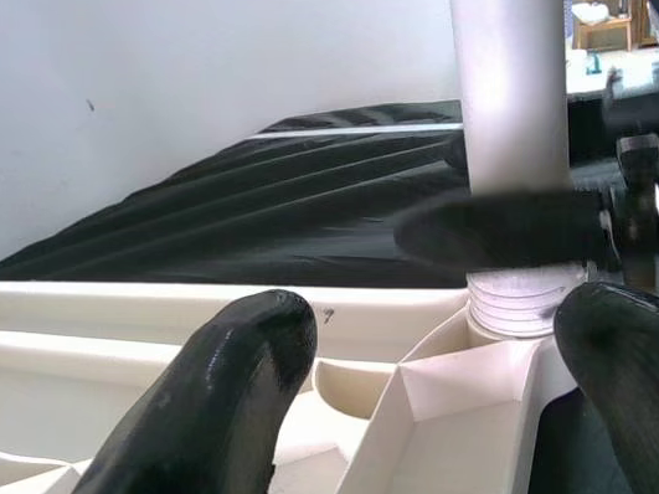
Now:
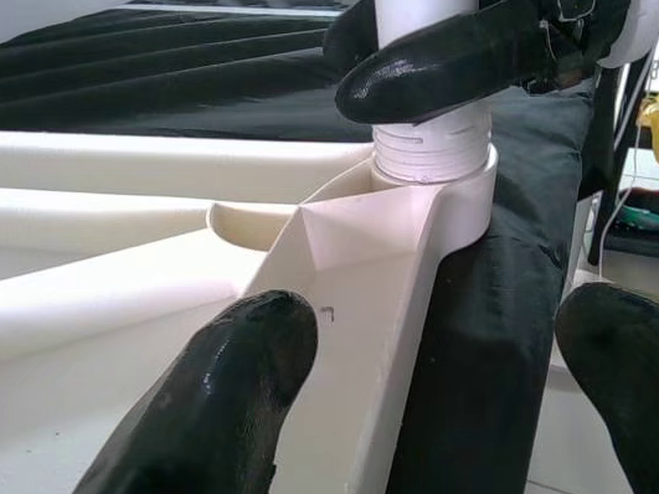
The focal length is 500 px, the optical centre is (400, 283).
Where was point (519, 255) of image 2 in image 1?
hidden
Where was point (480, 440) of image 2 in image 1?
out of view
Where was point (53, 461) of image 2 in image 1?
out of view
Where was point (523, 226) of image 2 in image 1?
hidden
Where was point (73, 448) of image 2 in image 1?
out of view
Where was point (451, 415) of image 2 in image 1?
out of view
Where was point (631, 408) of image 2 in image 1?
on the gripper
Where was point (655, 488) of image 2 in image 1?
on the gripper
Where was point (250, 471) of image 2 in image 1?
on the gripper
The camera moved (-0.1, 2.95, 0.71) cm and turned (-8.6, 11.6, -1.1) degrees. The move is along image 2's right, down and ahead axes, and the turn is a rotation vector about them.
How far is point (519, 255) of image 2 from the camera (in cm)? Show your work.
Same point in image 1: hidden, so can't triangulate
Depth ≈ 24.0 cm
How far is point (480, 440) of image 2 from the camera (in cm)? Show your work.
Same point in image 1: out of view, so can't triangulate
Depth ≈ 16.7 cm
